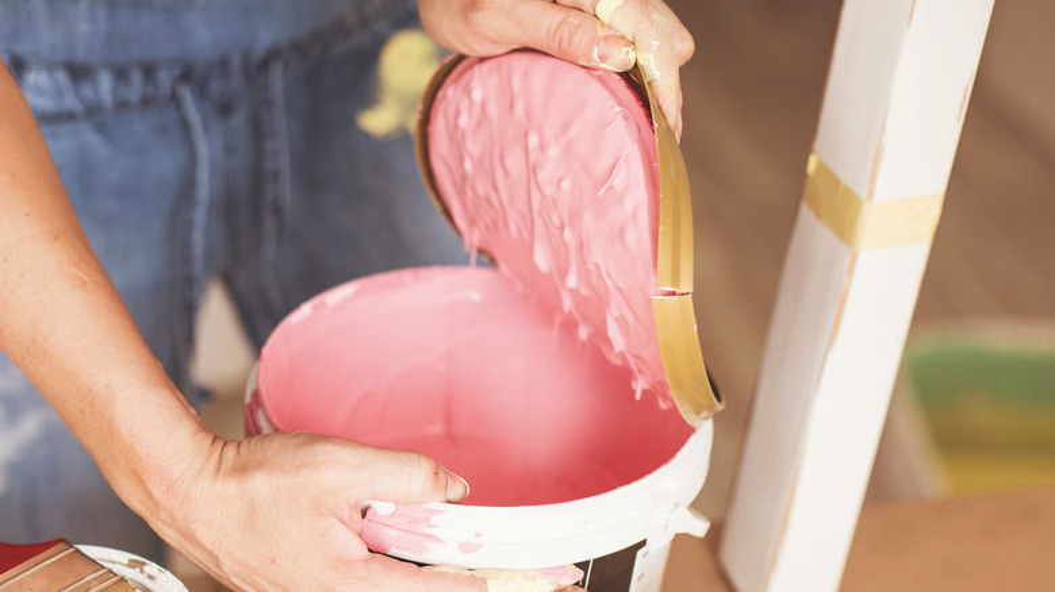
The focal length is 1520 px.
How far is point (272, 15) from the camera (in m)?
0.916
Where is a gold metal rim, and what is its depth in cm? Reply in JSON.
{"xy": [668, 250], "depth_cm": 62.9}
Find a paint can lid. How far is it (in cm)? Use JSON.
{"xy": [575, 204], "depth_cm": 69.5}
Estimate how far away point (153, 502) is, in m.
0.680
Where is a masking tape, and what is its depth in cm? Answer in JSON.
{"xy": [869, 212], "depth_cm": 69.9}
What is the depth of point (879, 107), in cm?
68.2
